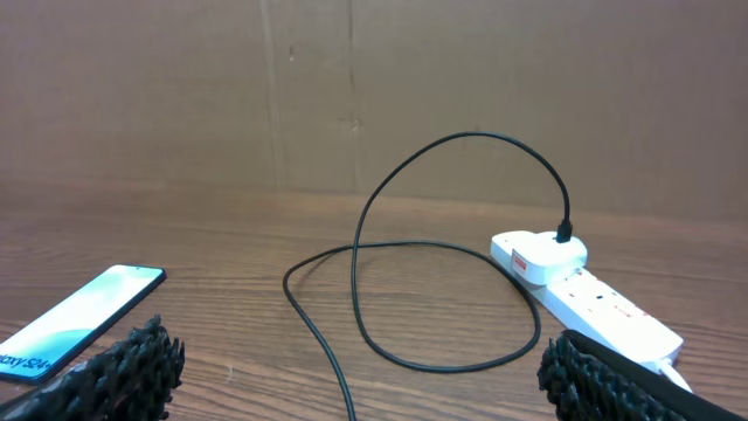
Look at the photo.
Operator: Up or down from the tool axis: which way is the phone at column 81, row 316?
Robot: down
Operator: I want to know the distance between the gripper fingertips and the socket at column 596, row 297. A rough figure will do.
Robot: 34 centimetres
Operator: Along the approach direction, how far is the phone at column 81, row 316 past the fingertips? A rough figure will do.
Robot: 22 centimetres
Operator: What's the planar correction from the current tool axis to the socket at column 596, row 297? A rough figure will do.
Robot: right by 21 centimetres / down by 15 centimetres
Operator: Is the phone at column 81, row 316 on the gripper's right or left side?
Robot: left
